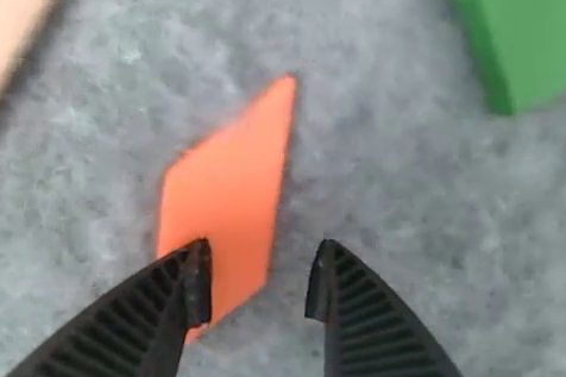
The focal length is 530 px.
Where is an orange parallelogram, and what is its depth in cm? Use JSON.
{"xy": [221, 190], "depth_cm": 12.1}
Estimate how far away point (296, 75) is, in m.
0.12
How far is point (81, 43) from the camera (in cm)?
11.2
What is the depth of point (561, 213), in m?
0.13
